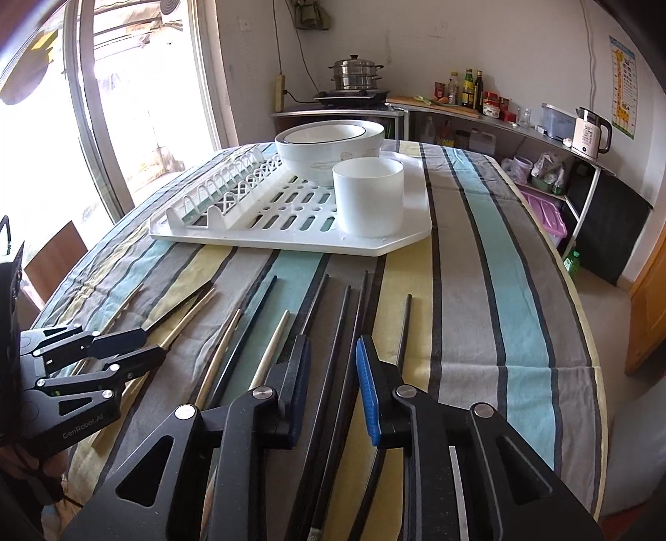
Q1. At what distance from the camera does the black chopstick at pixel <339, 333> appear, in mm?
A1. Looks like 182 millimetres.

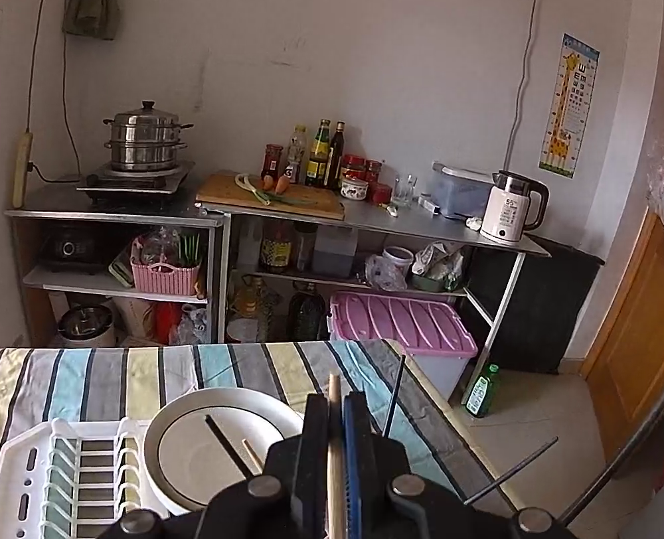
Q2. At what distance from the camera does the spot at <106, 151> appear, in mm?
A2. Looks like 1410 millimetres.

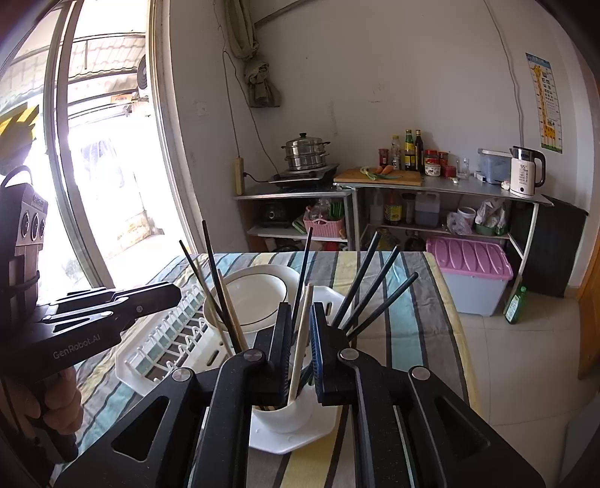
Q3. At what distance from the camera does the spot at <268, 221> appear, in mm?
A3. Looks like 1509 millimetres.

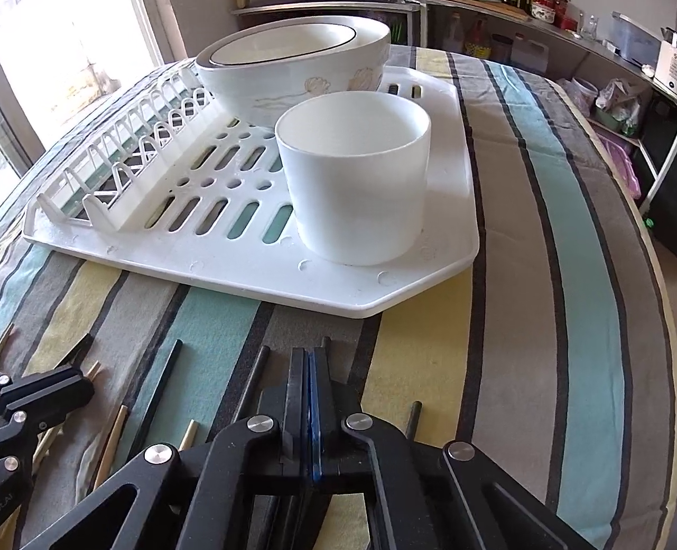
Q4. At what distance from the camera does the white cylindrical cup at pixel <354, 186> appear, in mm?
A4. Looks like 118 millimetres.

